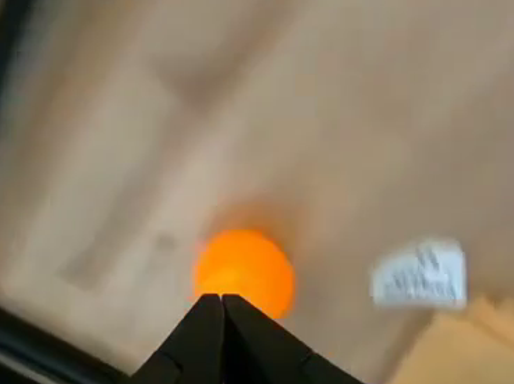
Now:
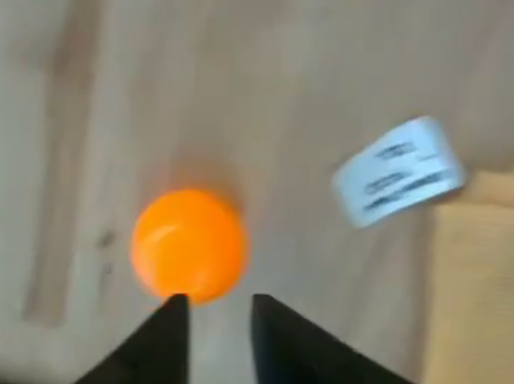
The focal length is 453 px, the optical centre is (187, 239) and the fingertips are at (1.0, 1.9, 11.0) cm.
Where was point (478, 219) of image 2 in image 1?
[461, 331]
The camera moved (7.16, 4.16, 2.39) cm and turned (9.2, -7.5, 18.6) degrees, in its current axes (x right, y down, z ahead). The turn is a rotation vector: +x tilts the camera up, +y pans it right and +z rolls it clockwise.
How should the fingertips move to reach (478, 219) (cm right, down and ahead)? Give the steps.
Match in image 1: (461, 331)
Lens distortion: small
Corrected for the turn = (461, 331) rotated by (-9.2, 7.5, -18.6) degrees = (590, 305)
Disparity in x = 590 - 478 = 112 px
Pixels from centre = 590 - 187 = 403 px
Depth = (focal length * move right - pixels from centre * move ahead) / disparity = (453 * 7.16 - 403 * 2.39) / 112 = (3243.48 - 963.17) / 112 = 2280.31 / 112 = 20.4 cm
Right of the camera ~ 13.3 cm
Down from the camera ~ -0.9 cm
From the fingertips = (right, down, depth) - fingertips = (13.3, -0.9, 20.4) - (1.0, 1.9, 11.0) = (12.3, -2.8, 9.4) cm
Would closing now pinch that exact spot? no
